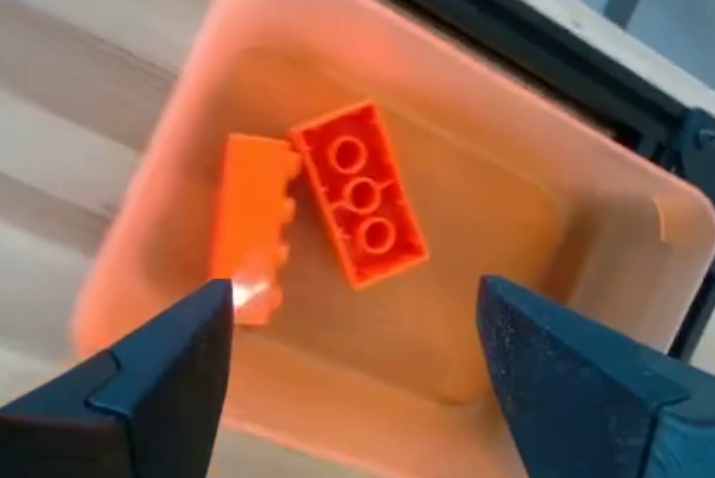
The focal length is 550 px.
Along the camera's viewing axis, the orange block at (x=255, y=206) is 187mm out.
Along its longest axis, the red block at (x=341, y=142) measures 65mm.
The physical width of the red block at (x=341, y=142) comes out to 33mm.
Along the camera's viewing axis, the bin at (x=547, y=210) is 249mm out.
